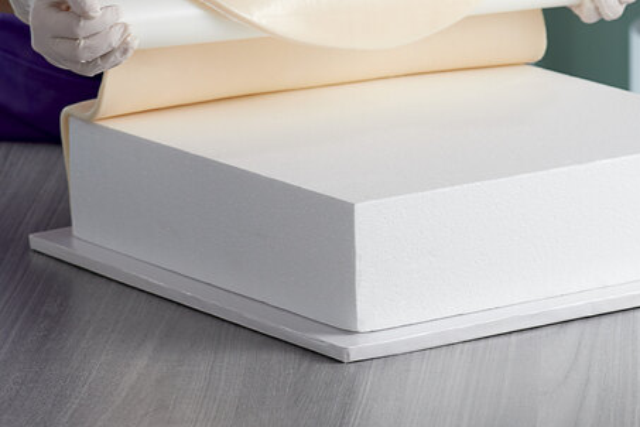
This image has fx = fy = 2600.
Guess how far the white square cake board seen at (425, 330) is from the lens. Roughly 193 centimetres.
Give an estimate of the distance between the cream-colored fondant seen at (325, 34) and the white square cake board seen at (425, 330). Roughly 31 centimetres.
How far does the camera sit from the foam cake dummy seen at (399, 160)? Roughly 199 centimetres.
